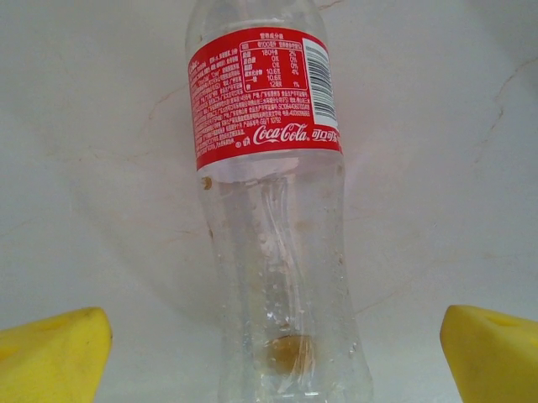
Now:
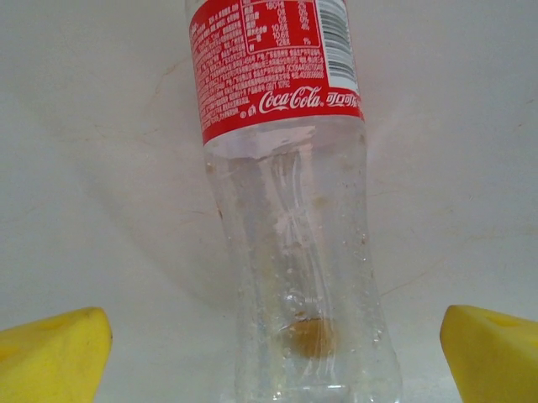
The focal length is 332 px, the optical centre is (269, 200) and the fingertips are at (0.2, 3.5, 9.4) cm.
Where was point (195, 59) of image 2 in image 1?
[193, 91]
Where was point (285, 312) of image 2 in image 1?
[270, 325]
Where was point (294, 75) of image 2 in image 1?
[285, 113]
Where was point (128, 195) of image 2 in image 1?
[118, 213]
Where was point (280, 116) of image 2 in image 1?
[272, 147]
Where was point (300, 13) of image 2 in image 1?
[291, 60]
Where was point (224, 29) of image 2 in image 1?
[223, 69]
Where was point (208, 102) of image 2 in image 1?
[205, 131]
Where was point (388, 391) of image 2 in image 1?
[361, 399]
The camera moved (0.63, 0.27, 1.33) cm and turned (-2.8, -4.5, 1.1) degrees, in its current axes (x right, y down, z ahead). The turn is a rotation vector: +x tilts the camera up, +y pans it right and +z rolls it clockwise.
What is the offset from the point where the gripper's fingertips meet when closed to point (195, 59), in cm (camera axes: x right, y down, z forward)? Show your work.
In image 1: (193, 91)
Lens distortion: small
Without the rotation = (193, 91) rotated by (2.8, 4.5, -1.1) degrees = (217, 76)
Parallax in x = 217 - 195 = 22 px
Pixels from centre = 217 - 269 = -52 px
Depth = (focal length * move right - pixels from centre * move ahead) / parallax = (332 * 0.63 - (-52) * 1.33) / 22 = (209.16 - (-69.16)) / 22 = 278.32 / 22 = 12.7 cm
Right of the camera = (x - centre x) * depth / focal length = (195 - 269) * 12.7 / 332 = -2.8 cm
Down from the camera = (y - centre y) * depth / focal length = (59 - 200) * 12.7 / 332 = -5.4 cm
Offset = (right, down, depth) - fingertips = (-2.8, -5.4, 12.7) - (0.2, 3.5, 9.4) = (-3.0, -8.9, 3.3) cm
Between the fingers? no
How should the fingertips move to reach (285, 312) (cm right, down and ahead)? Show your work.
In image 1: (270, 325)
Lens distortion: small
Without the rotation = (270, 325) rotated by (2.8, 4.5, -1.1) degrees = (298, 307)
Parallax in x = 298 - 285 = 13 px
Pixels from centre = 298 - 269 = 29 px
Depth = (focal length * move right - pixels from centre * move ahead) / parallax = (332 * 0.63 - 29 * 1.33) / 13 = (209.16 - 38.57) / 13 = 170.59 / 13 = 13.1 cm
Right of the camera = (x - centre x) * depth / focal length = (285 - 269) * 13.1 / 332 = 0.6 cm
Down from the camera = (y - centre y) * depth / focal length = (312 - 200) * 13.1 / 332 = 4.4 cm
Offset = (right, down, depth) - fingertips = (0.6, 4.4, 13.1) - (0.2, 3.5, 9.4) = (0.4, 0.9, 3.7) cm
Between the fingers? no
